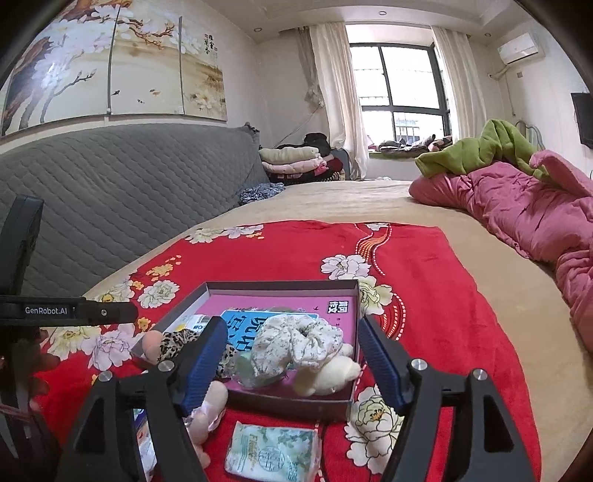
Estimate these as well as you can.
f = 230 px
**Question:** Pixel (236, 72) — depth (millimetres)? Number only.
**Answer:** 1728

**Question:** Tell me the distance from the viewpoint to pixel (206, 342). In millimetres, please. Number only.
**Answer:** 93

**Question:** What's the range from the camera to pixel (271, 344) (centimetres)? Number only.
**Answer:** 19.0

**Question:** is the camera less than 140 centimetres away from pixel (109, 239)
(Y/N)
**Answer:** Y

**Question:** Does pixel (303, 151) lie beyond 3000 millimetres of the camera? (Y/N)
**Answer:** N

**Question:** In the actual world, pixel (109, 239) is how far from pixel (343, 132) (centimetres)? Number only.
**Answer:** 255.3

